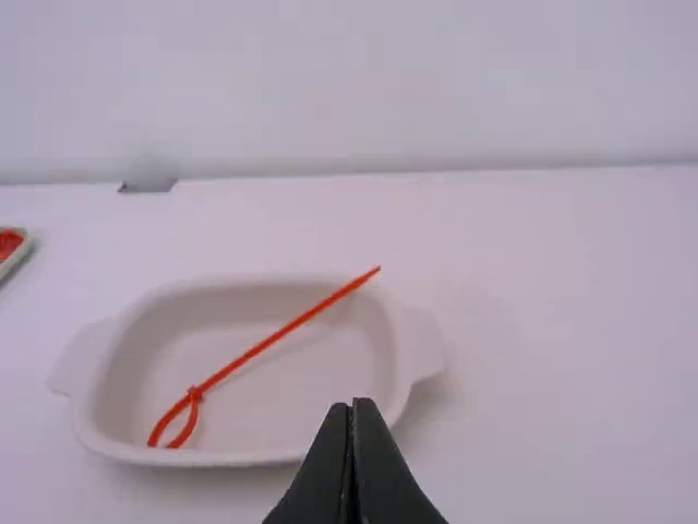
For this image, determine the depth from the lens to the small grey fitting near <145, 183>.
Roughly 55.3 centimeters.
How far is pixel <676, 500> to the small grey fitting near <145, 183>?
About 59.7 centimeters, straight-line.
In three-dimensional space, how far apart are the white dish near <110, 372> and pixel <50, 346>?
About 10.4 centimeters, straight-line.
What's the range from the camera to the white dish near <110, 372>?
Depth: 26.5 centimeters.
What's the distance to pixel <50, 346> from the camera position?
Looks like 32.8 centimeters.
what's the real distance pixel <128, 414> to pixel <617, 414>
That's roughly 31.2 centimeters.
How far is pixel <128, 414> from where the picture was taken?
26.5 centimeters.
